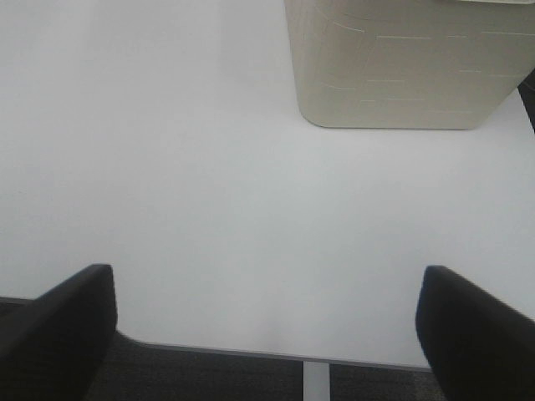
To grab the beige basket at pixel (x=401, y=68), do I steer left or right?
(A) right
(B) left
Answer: (A)
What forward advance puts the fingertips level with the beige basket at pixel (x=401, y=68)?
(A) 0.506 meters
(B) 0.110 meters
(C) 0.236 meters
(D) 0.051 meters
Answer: (C)
